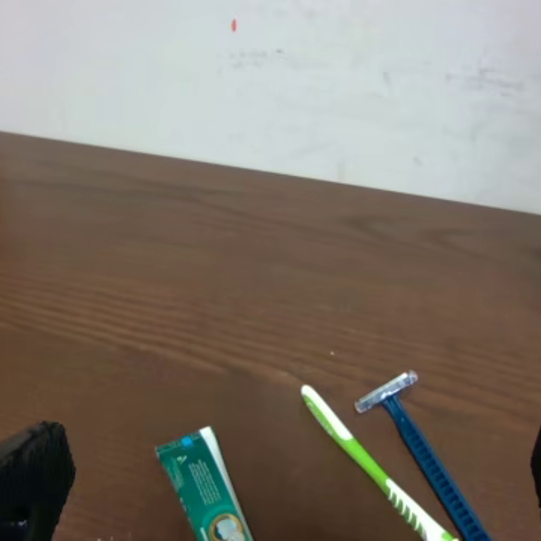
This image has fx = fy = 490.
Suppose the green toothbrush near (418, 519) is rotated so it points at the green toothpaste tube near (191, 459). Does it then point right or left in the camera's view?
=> left
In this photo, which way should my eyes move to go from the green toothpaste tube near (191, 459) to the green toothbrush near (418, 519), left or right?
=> right
